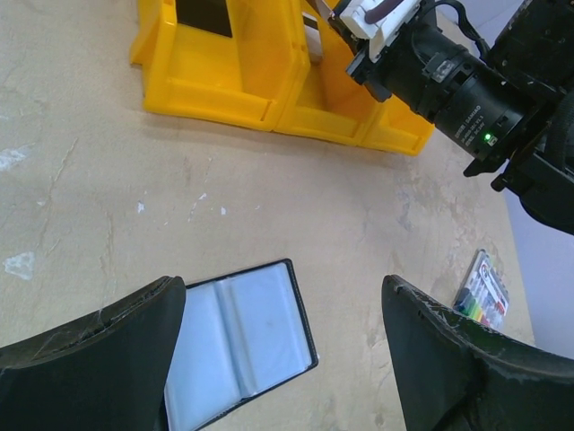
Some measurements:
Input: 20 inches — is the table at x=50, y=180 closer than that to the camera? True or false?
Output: true
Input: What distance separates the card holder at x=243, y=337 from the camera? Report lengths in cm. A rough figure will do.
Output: 31 centimetres
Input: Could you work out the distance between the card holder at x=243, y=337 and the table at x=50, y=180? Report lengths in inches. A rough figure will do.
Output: 7 inches
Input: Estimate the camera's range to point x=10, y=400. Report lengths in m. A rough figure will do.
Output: 0.06 metres
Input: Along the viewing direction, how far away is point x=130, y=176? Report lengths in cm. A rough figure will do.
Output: 30 centimetres
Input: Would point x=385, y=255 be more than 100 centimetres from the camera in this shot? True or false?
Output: false
